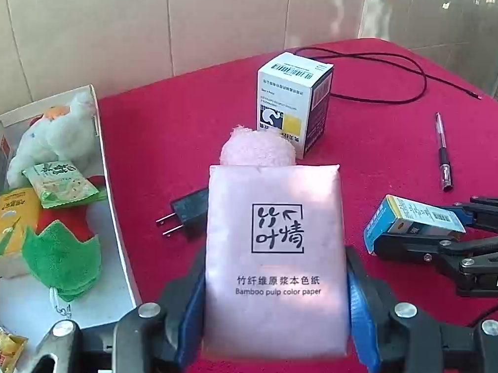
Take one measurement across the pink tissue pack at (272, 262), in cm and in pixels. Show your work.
Actual size ≈ 4.7 cm
Edge pixels: (206, 262), (345, 262)
Apparent size = 345 - 206 = 139 px
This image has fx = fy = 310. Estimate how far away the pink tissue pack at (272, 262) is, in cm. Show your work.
Depth = focal length · actual size / apparent size = 310 · 4.7 / 139 = 10.5 cm
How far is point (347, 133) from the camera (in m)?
0.323
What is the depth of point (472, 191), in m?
0.273
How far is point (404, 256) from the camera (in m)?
0.170
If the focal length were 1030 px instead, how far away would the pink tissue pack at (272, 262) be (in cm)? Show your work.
Depth = focal length · actual size / apparent size = 1030 · 4.7 / 139 = 34.8 cm
